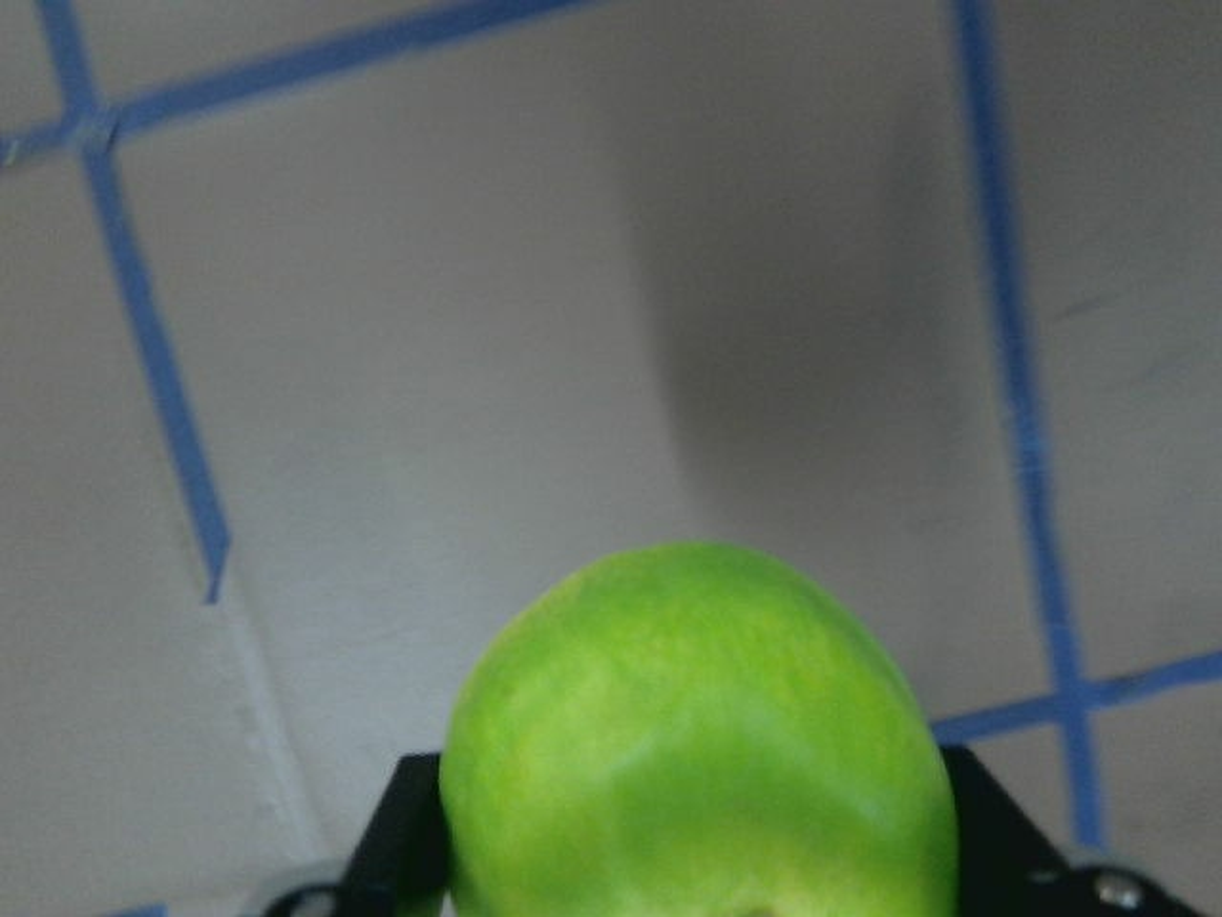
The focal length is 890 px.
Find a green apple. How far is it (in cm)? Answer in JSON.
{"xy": [684, 740], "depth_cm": 12.7}
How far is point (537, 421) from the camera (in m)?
0.26
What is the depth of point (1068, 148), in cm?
24.6
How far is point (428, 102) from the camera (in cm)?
24.3
